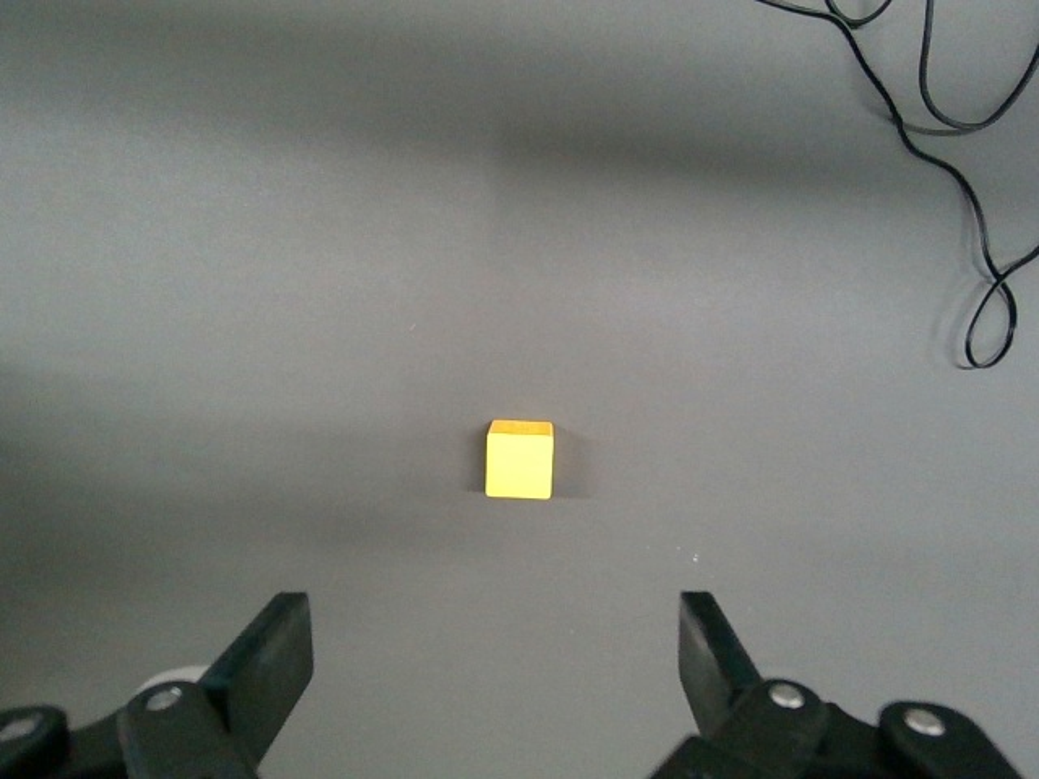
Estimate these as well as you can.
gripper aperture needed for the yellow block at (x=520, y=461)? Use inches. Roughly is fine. Approximately 2in
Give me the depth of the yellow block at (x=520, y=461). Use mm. Approximately 479mm
